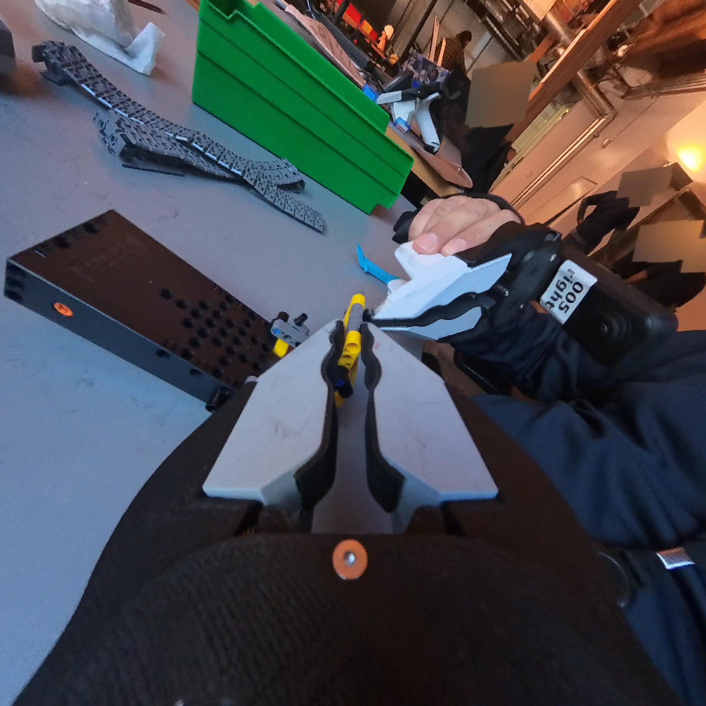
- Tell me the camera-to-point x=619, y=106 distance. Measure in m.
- 4.733 meters
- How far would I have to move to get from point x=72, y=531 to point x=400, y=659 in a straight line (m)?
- 0.132 meters
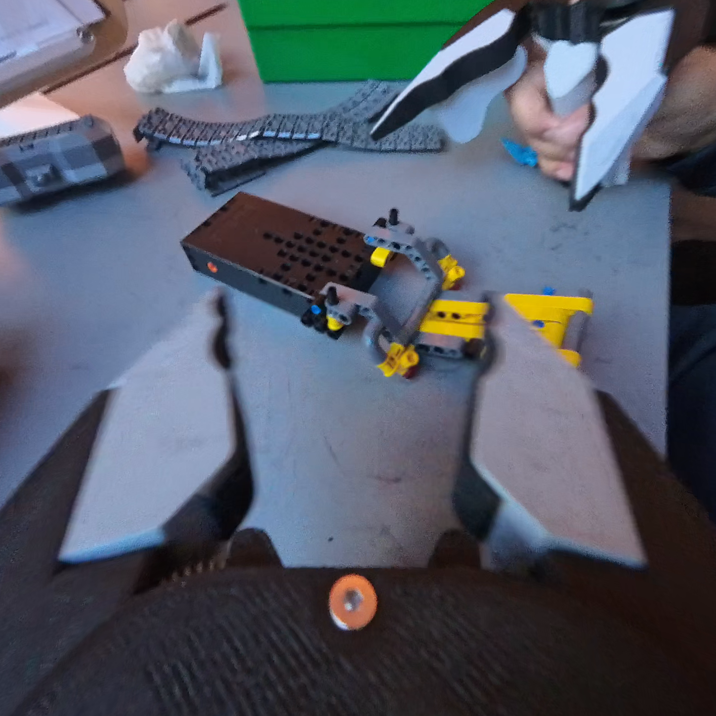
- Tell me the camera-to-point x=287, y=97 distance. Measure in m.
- 0.377 meters
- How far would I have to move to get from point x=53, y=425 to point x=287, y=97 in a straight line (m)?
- 0.356 meters
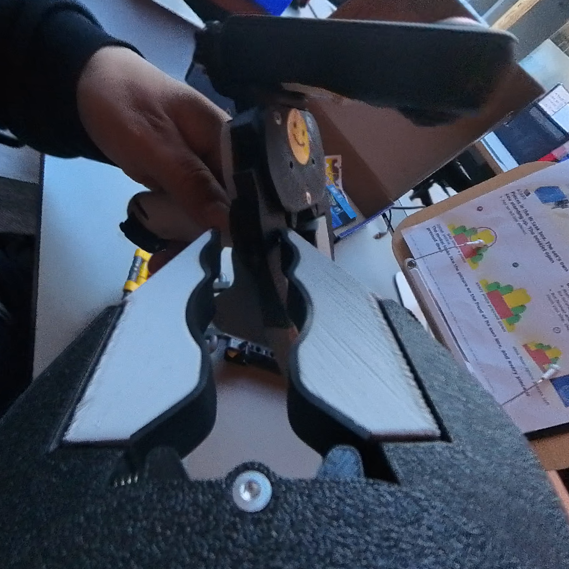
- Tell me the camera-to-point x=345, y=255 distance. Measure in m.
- 0.547 meters
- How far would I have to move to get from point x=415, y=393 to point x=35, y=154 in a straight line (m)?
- 1.323 meters
